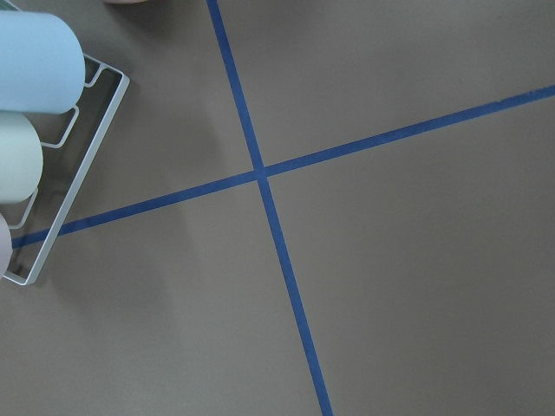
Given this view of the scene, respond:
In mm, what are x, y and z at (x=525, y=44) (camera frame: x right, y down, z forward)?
(228, -153, 369)

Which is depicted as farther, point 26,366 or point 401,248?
point 26,366

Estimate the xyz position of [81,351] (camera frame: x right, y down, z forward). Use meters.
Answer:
(-0.195, 0.141, 0.401)

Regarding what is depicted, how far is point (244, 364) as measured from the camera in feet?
1.272

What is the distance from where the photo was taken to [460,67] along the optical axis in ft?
1.225

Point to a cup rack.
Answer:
[39,129]

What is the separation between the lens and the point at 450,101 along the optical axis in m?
0.374

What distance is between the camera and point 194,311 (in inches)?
15.43

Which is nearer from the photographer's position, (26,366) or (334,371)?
(334,371)

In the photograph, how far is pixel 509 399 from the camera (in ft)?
1.207

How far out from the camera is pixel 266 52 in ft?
1.273

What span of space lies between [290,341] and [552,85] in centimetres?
34.0

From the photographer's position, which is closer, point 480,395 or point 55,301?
point 480,395

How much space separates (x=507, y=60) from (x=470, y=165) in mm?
103

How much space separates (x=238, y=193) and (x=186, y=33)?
165 mm

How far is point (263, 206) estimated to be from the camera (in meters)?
0.387

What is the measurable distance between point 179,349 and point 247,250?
11.8cm

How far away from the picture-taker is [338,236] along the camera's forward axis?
0.381 m
